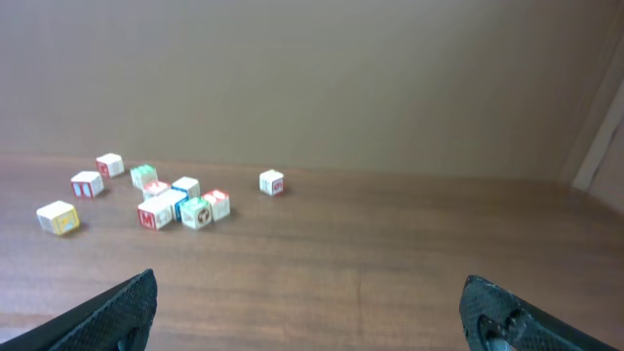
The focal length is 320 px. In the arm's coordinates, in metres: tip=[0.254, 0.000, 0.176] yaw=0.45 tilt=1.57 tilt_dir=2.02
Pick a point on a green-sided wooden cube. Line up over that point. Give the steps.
Green-sided wooden cube: at (196, 208)
Where the gripper would land: below the image
Error right in the image: about -0.145 m
Error up in the image: about 0.299 m
Image right, in the arm's axes = (cos(yaw), sin(yaw)) = (cos(0.45), sin(0.45)) = (0.900, 0.435)
Image up, in the arm's axes = (-sin(yaw), cos(yaw)) = (-0.435, 0.900)
Move = error right * image right + error up * image up = -0.145 * (0.900, 0.435) + 0.299 * (-0.435, 0.900) = (-0.261, 0.206) m
Target = tip + move = (0.254, 0.000) + (-0.261, 0.206) = (-0.007, 0.206) m
Distance to move = sqrt((-0.261)^2 + 0.206^2) = 0.333 m
Lined up already (within 0.02 m)? 0.333 >= 0.02, so no
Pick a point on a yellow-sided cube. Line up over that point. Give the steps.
Yellow-sided cube: at (57, 214)
Where the gripper would land: below the image
Error right in the image: about -0.314 m
Error up in the image: about 0.268 m
Image right, in the arm's axes = (cos(yaw), sin(yaw)) = (cos(0.45), sin(0.45)) = (0.900, 0.435)
Image up, in the arm's axes = (-sin(yaw), cos(yaw)) = (-0.435, 0.900)
Move = error right * image right + error up * image up = -0.314 * (0.900, 0.435) + 0.268 * (-0.435, 0.900) = (-0.399, 0.105) m
Target = tip + move = (0.254, 0.000) + (-0.399, 0.105) = (-0.145, 0.105) m
Distance to move = sqrt((-0.399)^2 + 0.105^2) = 0.413 m
Lined up already (within 0.02 m)? 0.413 >= 0.02, so no
